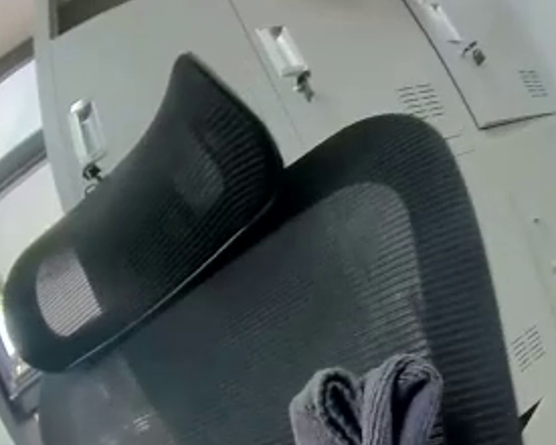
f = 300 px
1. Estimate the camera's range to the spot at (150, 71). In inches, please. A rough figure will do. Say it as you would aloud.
nineteen inches
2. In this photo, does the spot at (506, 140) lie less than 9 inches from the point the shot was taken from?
no
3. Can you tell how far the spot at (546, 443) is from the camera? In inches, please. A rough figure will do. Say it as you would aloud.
twelve inches
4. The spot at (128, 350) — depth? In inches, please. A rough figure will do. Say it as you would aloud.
eleven inches
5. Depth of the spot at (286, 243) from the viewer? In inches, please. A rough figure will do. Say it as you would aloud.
nine inches
